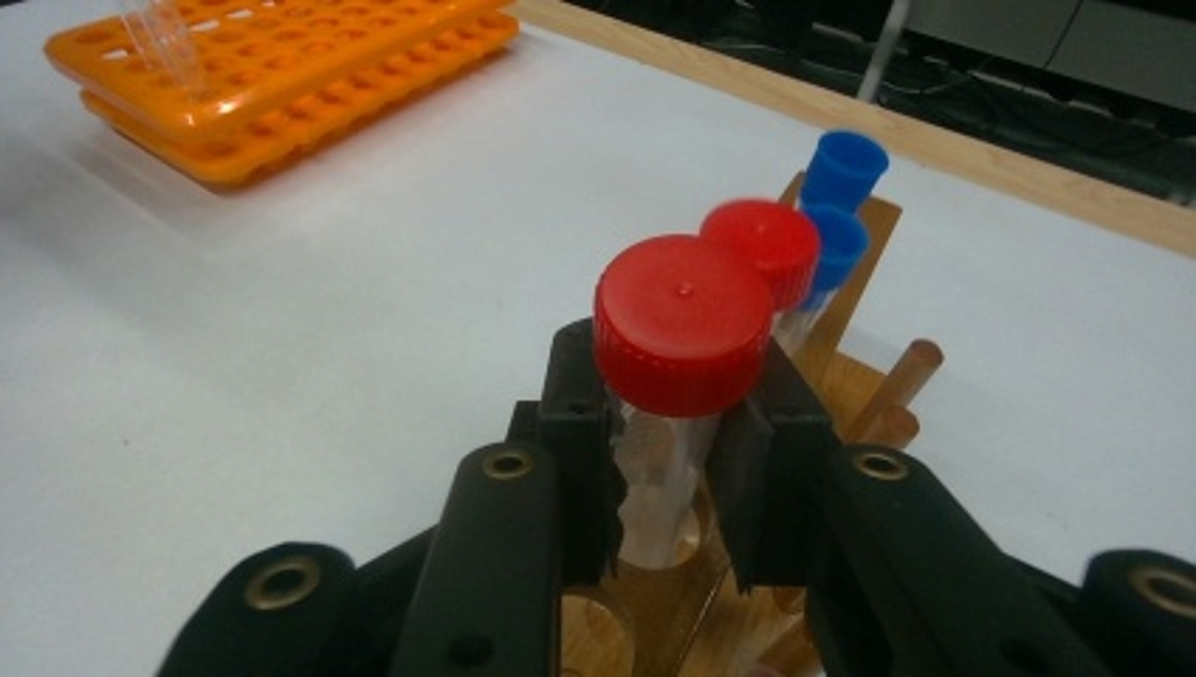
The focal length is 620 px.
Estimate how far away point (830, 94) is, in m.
0.462
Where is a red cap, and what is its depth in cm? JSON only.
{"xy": [684, 303], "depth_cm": 7.4}
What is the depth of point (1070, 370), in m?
0.265
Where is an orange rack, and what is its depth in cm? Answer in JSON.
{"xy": [306, 63], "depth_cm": 31.2}
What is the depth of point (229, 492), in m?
0.207
